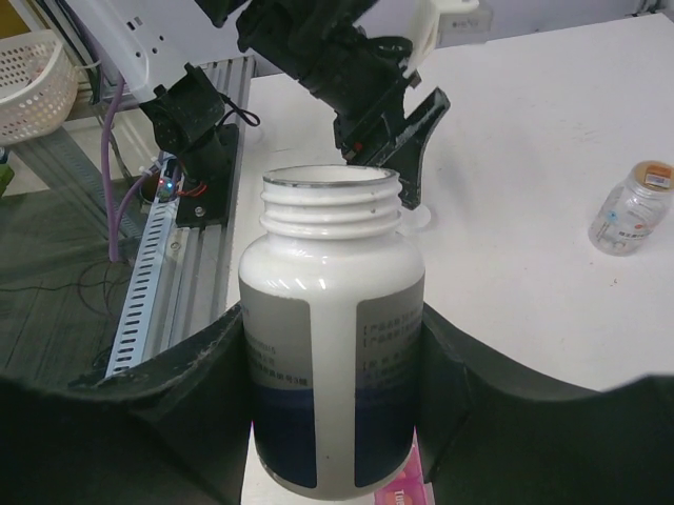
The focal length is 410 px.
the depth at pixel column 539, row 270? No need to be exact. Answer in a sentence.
Pixel column 539, row 270 is at a depth of 43 cm.
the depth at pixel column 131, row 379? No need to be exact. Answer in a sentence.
Pixel column 131, row 379 is at a depth of 7 cm.
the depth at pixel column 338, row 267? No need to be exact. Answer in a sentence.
Pixel column 338, row 267 is at a depth of 9 cm.
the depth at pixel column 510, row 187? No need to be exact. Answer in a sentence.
Pixel column 510, row 187 is at a depth of 50 cm.
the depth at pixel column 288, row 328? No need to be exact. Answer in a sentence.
Pixel column 288, row 328 is at a depth of 9 cm.
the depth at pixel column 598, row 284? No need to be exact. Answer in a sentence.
Pixel column 598, row 284 is at a depth of 41 cm.
